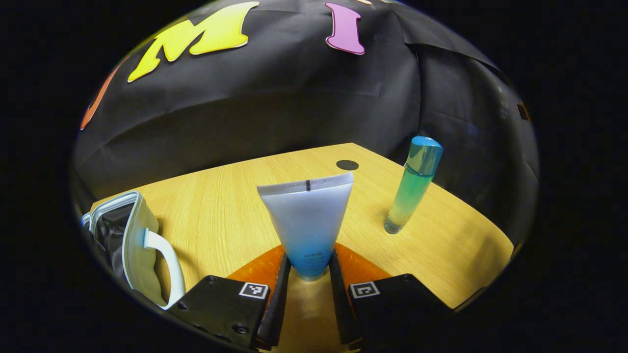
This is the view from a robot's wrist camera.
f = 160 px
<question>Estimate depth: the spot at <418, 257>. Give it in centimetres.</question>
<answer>About 14.1 cm</answer>
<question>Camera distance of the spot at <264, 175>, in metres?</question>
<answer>About 0.296 m</answer>
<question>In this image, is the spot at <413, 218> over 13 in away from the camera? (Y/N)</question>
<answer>N</answer>
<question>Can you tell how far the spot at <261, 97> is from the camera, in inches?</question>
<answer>About 12.2 in</answer>
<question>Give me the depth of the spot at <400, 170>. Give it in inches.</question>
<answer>About 13.1 in</answer>
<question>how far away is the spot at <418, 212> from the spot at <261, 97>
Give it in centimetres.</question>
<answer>About 42.1 cm</answer>
